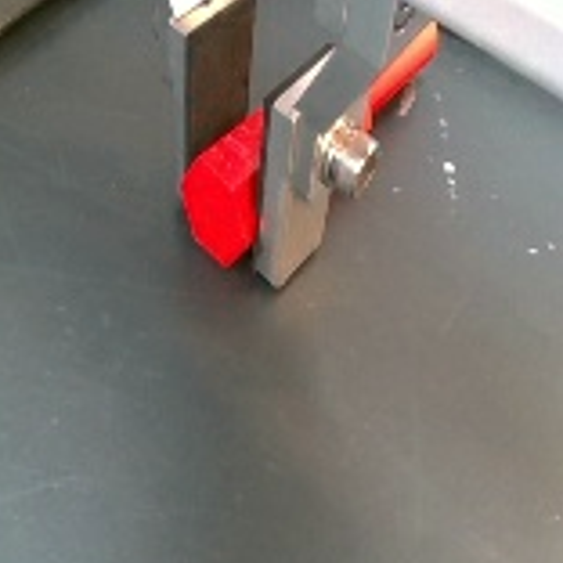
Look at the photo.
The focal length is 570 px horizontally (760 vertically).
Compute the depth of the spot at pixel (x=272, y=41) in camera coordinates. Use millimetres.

~206 millimetres.

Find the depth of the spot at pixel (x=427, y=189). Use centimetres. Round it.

~17 centimetres.

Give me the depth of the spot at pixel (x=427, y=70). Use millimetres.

~208 millimetres.

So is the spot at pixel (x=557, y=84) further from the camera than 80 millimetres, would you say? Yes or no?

No.

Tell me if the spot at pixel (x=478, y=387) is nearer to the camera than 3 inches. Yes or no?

No.

